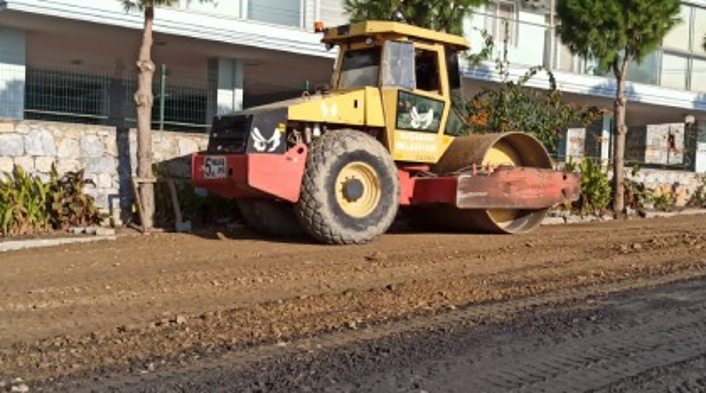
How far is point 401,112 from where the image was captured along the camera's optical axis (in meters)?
13.5

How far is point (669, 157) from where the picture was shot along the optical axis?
89.7 feet

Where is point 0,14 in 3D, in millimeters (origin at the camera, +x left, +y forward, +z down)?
(6341, 18157, -3269)

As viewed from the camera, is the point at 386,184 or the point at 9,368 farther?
the point at 386,184

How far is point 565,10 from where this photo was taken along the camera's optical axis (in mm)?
19390

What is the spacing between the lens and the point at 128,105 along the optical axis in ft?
65.7

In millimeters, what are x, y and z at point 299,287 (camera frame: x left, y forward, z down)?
(522, 9461, 889)

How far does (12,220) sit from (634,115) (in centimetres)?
2091

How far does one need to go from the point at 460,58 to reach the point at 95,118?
8.20 m

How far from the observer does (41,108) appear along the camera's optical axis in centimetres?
1888

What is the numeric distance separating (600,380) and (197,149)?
11.8 metres

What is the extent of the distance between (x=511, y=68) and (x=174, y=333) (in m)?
17.5

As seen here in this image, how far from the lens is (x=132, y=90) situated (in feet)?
68.0

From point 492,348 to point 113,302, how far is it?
3.73 meters

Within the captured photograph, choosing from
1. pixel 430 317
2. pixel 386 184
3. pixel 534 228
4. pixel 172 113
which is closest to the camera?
pixel 430 317

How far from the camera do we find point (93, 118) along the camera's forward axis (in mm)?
18955

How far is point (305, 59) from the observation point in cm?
2156

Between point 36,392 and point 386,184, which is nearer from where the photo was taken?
point 36,392

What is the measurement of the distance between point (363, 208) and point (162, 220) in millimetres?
4093

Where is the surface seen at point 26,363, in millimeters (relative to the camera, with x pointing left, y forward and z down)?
(2144, 6464, 1100)

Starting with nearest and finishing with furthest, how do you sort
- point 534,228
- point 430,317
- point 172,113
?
point 430,317 < point 534,228 < point 172,113

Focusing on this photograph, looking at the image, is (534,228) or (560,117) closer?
(534,228)

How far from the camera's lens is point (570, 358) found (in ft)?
21.2
